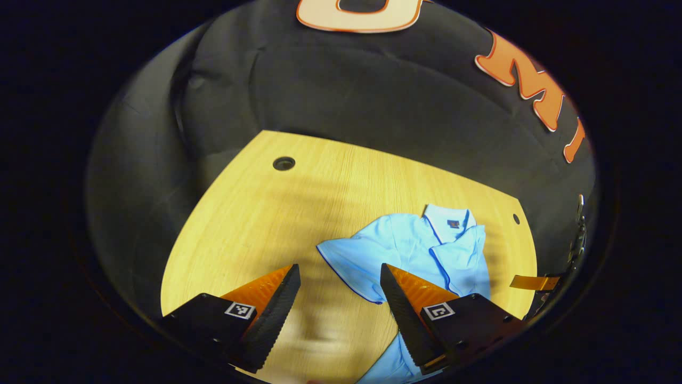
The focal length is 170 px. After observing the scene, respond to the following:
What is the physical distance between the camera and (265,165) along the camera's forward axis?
38.9 cm

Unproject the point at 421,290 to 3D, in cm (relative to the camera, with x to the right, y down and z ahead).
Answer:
(5.6, 7.4, 9.3)

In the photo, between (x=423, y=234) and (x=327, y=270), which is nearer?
(x=327, y=270)

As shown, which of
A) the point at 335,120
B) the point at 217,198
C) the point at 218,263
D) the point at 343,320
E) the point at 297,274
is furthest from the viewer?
the point at 335,120

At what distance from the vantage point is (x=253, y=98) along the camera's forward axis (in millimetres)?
380

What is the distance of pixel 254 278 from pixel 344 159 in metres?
0.372

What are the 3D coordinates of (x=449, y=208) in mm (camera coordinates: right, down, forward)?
(269, 33, 363)

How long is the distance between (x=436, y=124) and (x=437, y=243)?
0.324 meters

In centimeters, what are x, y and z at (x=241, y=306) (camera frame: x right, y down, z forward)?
(-5.7, 7.1, 6.5)

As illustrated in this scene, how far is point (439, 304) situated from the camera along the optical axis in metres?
0.066

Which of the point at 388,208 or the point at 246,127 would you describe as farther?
the point at 246,127

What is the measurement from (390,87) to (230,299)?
0.462 metres

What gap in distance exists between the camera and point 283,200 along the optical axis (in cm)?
33.1

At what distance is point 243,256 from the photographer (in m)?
0.242

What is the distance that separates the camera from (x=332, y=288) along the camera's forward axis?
0.765ft

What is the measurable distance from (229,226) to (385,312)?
0.326 m

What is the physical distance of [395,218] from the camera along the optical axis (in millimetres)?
333

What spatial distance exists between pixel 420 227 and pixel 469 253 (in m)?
0.143

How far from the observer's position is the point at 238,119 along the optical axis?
406 mm

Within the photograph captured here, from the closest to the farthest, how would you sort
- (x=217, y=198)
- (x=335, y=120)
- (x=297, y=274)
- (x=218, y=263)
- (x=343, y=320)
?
(x=297, y=274), (x=343, y=320), (x=218, y=263), (x=217, y=198), (x=335, y=120)

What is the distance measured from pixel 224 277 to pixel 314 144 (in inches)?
17.07

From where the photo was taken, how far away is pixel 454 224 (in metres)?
0.333
